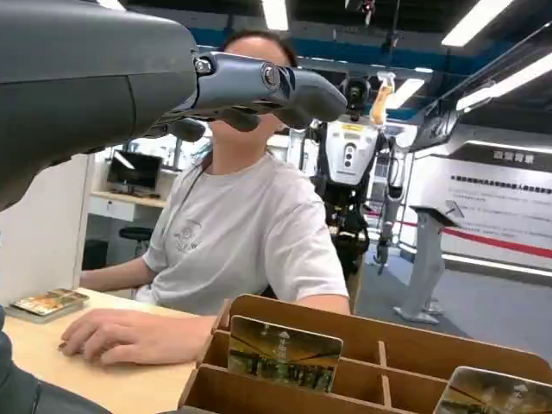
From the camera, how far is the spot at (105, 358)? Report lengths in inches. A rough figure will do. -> ~15in
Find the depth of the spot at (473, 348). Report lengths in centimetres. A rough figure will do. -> ~22cm
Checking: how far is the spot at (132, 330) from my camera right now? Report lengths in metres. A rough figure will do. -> ~0.39m
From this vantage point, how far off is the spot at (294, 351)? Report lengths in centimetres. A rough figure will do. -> ~17cm
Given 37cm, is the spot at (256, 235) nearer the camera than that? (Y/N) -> N
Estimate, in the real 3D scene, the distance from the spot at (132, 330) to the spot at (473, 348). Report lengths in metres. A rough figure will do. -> ~0.32m
